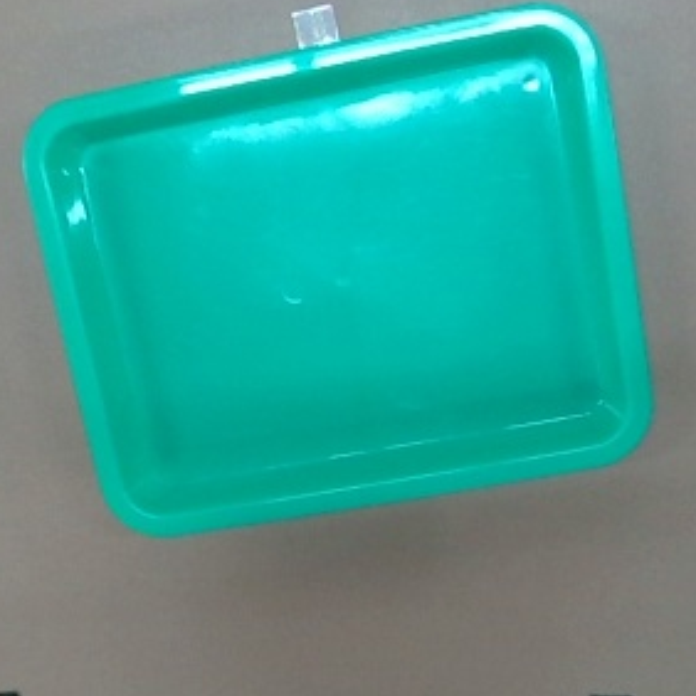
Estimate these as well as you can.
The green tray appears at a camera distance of 57.2 centimeters.
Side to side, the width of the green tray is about 33.0 centimeters.
